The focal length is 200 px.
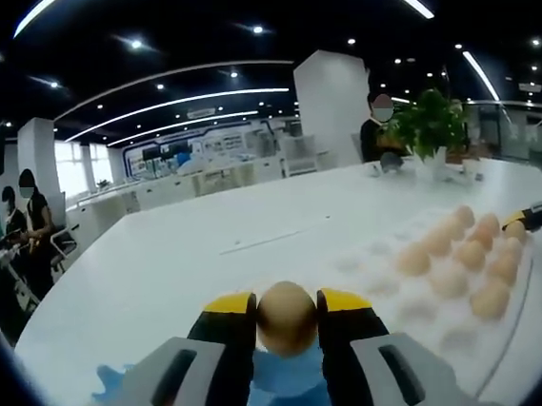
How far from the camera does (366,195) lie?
544 mm

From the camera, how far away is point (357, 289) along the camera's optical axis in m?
0.165

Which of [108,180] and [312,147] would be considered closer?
[312,147]

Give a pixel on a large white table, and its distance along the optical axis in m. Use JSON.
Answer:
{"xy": [188, 252], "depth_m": 0.371}

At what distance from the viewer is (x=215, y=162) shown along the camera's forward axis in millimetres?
3096

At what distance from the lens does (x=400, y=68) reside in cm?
297.6

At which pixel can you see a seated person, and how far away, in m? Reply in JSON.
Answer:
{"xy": [380, 133], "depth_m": 0.721}

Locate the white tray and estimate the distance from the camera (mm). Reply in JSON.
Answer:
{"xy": [373, 263], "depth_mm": 197}

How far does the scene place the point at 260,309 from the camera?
0.324ft

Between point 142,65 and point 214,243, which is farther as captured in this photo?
point 142,65

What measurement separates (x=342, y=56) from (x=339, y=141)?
1.634m

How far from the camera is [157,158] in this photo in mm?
4750

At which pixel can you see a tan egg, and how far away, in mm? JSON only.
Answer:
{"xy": [286, 315], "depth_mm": 90}

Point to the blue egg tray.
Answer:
(283, 390)

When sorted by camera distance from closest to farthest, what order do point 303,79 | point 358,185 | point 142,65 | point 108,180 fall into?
point 358,185 < point 142,65 < point 303,79 < point 108,180

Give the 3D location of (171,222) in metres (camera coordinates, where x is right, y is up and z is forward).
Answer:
(-0.316, -0.061, 0.588)

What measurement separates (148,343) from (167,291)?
0.339 ft

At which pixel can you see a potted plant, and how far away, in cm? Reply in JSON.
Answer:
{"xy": [431, 124], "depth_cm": 46.1}

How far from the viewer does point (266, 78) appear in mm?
4088

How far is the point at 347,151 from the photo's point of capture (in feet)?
9.788

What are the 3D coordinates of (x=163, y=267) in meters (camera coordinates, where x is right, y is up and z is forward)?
(-0.199, -0.119, 0.321)

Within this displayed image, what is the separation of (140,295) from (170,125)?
18.044 feet

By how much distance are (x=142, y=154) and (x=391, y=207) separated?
19.311ft
